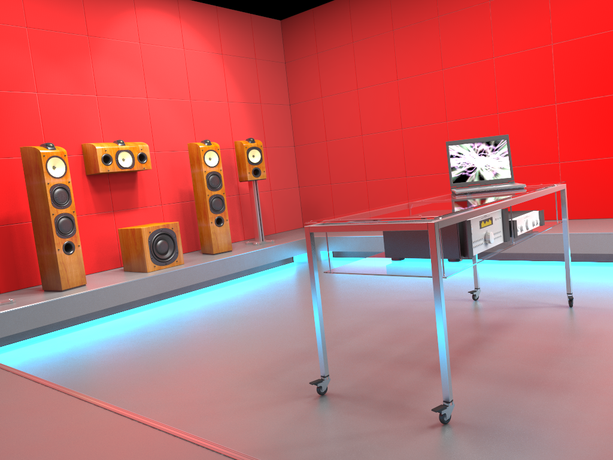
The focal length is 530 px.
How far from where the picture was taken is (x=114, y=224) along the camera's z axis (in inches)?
183

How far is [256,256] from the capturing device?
16.0 ft

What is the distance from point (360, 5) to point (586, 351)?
448 centimetres

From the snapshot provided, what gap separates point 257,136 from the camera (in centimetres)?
602

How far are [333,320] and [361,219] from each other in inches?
54.7

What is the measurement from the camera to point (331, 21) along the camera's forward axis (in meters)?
5.88

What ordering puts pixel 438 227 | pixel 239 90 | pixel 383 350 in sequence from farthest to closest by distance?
1. pixel 239 90
2. pixel 383 350
3. pixel 438 227

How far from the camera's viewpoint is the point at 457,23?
4.98m

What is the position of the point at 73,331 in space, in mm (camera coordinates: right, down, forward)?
(-1581, 688, 3598)

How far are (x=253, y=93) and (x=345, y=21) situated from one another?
127 cm

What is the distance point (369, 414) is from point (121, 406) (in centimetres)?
105

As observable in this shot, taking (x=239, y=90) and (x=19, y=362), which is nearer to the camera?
(x=19, y=362)

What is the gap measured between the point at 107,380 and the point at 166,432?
134 cm

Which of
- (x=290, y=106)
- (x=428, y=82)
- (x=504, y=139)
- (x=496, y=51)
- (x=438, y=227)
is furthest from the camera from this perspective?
(x=290, y=106)

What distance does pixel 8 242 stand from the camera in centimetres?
400

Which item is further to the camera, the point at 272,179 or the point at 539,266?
the point at 272,179

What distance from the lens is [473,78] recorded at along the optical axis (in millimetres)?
4962

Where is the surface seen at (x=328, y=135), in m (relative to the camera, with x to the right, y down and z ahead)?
(0.25, -1.09, 6.14)

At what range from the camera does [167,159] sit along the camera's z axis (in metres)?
5.10

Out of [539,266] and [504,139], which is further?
[539,266]

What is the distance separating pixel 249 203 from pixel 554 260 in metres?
3.15

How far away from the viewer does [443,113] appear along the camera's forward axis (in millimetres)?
5197

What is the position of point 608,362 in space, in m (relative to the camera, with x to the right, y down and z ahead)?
(1.20, 0.53, 2.12)
